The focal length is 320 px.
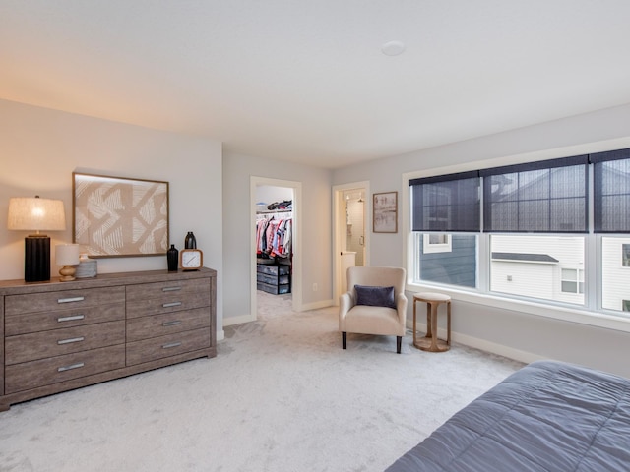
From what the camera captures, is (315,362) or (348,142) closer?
(315,362)

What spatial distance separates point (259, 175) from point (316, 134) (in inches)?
56.4

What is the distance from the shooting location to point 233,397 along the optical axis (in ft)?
8.30

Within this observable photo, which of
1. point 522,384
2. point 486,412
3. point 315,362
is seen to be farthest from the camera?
point 315,362

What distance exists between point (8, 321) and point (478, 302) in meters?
4.33

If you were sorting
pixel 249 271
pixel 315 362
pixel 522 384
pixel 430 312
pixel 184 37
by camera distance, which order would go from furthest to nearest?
pixel 249 271 → pixel 430 312 → pixel 315 362 → pixel 184 37 → pixel 522 384

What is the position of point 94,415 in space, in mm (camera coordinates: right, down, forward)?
(-1594, 1301, 2295)

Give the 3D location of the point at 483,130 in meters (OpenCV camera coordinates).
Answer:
(1.81, -1.14, 3.40)

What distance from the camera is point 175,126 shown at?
332cm

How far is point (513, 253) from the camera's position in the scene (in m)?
3.51

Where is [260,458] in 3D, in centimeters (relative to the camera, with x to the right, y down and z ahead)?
(-32, 131, 186)

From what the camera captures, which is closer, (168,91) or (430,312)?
(168,91)

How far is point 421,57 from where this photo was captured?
6.56 ft

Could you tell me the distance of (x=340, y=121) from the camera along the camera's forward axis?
3.14 metres

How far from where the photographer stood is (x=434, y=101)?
8.76ft

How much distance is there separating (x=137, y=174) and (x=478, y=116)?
3.45 m

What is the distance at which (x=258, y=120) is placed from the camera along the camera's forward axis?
3.12m

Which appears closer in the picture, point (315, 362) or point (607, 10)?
point (607, 10)

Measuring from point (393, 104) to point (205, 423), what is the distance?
9.43ft

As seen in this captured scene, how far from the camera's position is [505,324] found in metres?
3.40

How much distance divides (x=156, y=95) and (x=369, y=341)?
334 cm

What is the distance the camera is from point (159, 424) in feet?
7.17

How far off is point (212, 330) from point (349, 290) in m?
1.70
